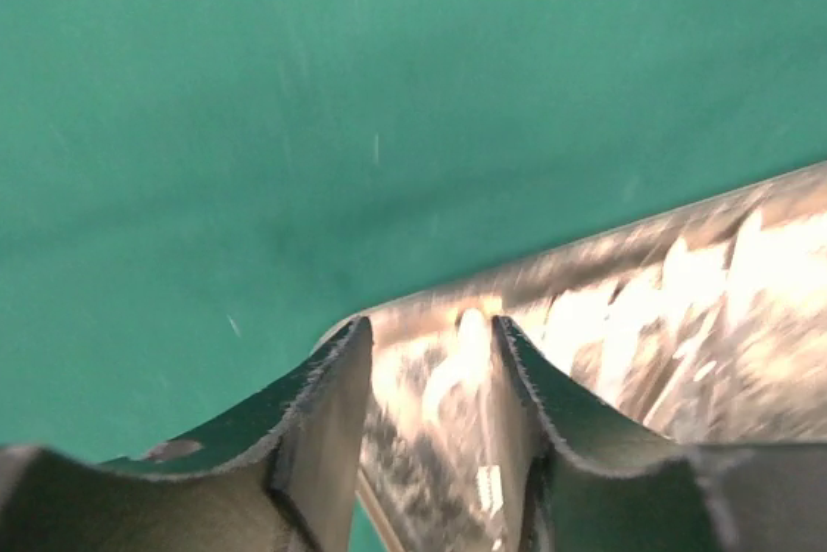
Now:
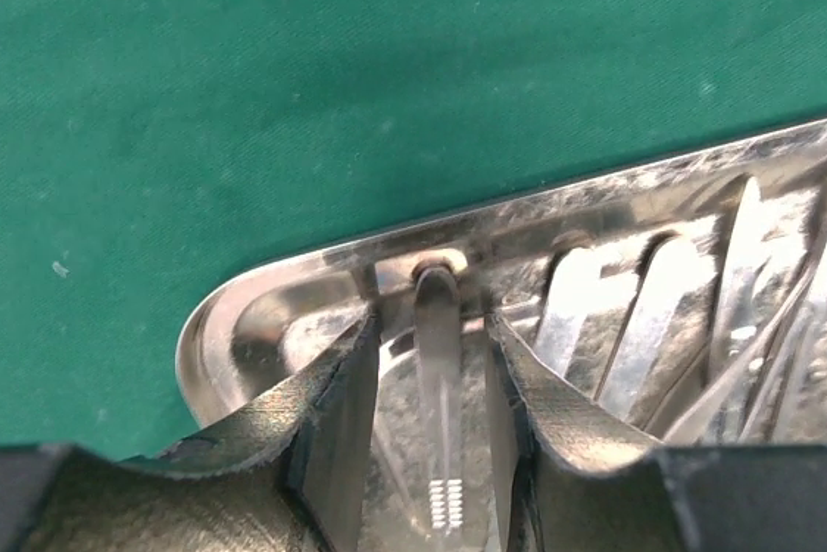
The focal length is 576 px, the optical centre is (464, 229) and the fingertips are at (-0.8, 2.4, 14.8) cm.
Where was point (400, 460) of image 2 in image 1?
[456, 454]
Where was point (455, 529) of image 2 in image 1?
[498, 510]
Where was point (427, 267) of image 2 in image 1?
[466, 309]
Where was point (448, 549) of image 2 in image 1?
[494, 528]
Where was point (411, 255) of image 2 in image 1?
[455, 301]
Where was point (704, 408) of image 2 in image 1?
[663, 407]
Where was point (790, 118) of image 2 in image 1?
[696, 196]
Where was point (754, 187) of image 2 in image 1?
[681, 243]
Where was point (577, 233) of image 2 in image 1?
[565, 280]
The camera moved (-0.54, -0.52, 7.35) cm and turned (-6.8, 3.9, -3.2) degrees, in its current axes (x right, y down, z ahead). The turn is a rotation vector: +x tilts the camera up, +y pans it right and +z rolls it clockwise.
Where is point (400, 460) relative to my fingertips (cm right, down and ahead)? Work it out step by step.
Match in image 1: (456, 454)
Lens distortion: small
Corrected for the turn = (456, 454) rotated by (6.8, -3.9, 3.2) degrees = (407, 377)
Shift in y = 377 - 460 = -83 px
Pixels from centre = 377 - 229 = 148 px
Depth = (focal length * move down - pixels from centre * move ahead) / shift = (576 * (-0.52) - 148 * 7.35) / (-83) = (-299.52 - 1087.8) / (-83) = -1387.32 / (-83) = 16.7 cm
Right of the camera = (x - centre x) * depth / focal length = (400 - 464) * 16.7 / 576 = -1.9 cm
Down from the camera = (y - centre y) * depth / focal length = (460 - 229) * 16.7 / 576 = 6.7 cm
Offset = (right, down, depth) - fingertips = (-1.9, 6.7, 16.7) - (-0.8, 2.4, 14.8) = (-1.1, 4.3, 1.9) cm
Would the fingertips close on that exact spot? no
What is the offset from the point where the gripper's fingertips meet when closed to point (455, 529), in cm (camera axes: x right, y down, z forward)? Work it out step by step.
Match in image 1: (498, 510)
Lens distortion: small
Corrected for the turn = (498, 510) rotated by (6.8, -3.9, 3.2) degrees = (445, 430)
Shift in y = 430 - 529 = -99 px
Pixels from centre = 430 - 229 = 201 px
Depth = (focal length * move down - pixels from centre * move ahead) / shift = (576 * (-0.52) - 201 * 7.35) / (-99) = (-299.52 - 1477.35) / (-99) = -1776.87 / (-99) = 17.9 cm
Right of the camera = (x - centre x) * depth / focal length = (455 - 464) * 17.9 / 576 = -0.3 cm
Down from the camera = (y - centre y) * depth / focal length = (529 - 229) * 17.9 / 576 = 9.3 cm
Offset = (right, down, depth) - fingertips = (-0.3, 9.3, 17.9) - (-0.8, 2.4, 14.8) = (0.5, 6.9, 3.1) cm
Would the fingertips close on that exact spot? no
